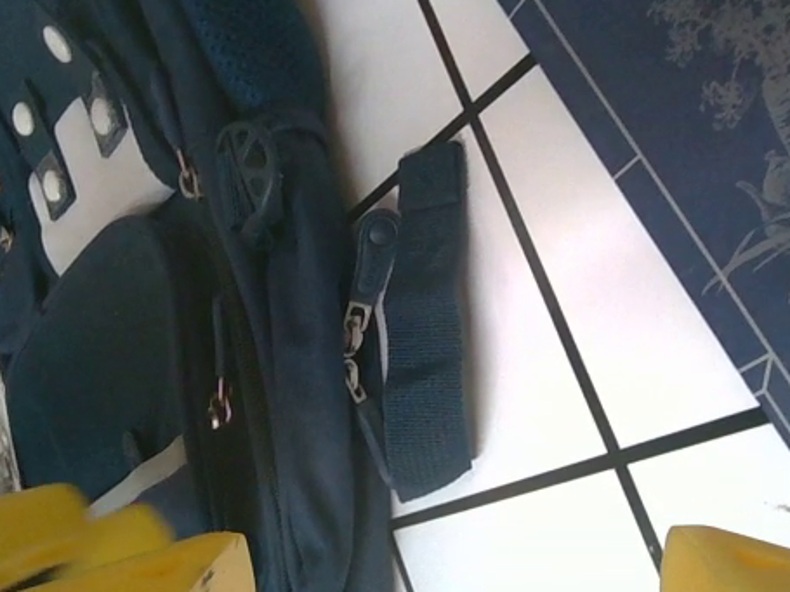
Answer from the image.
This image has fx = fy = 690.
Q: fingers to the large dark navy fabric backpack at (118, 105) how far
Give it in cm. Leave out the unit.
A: 22.5
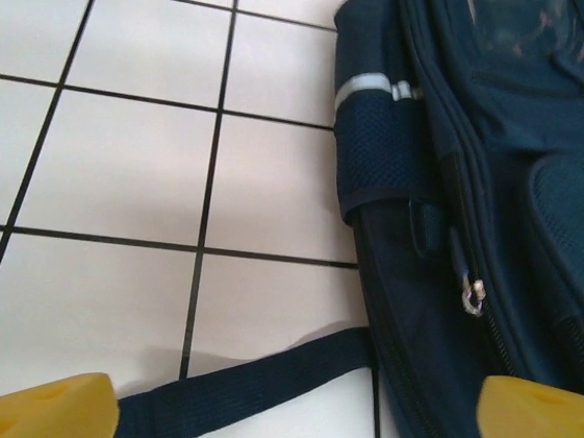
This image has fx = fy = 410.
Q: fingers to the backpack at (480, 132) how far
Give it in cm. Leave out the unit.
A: 17.0
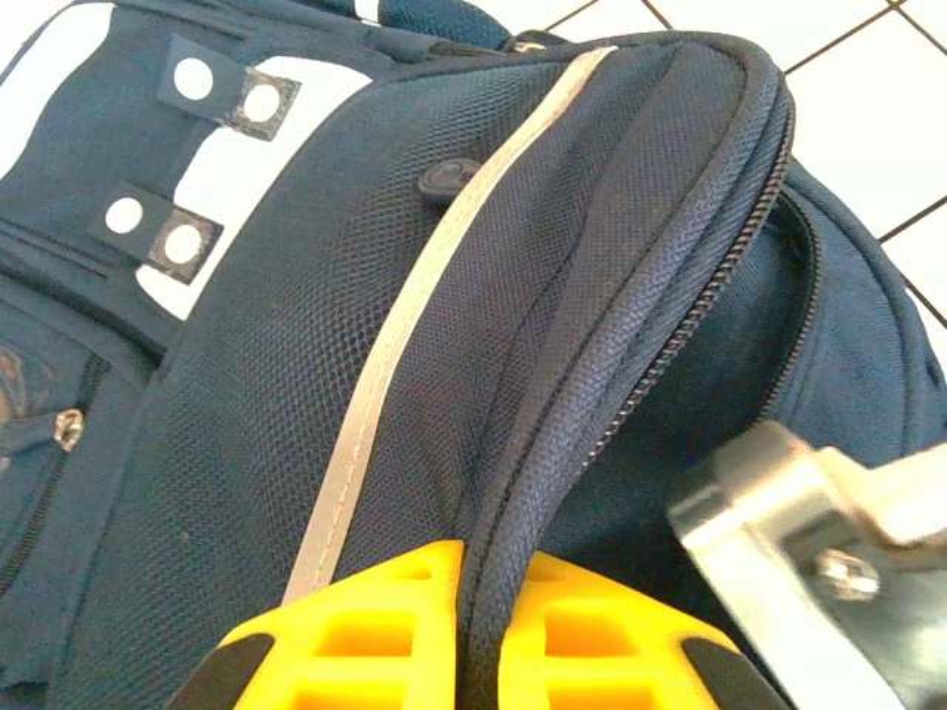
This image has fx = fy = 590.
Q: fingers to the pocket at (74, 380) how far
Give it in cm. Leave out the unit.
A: 18.6
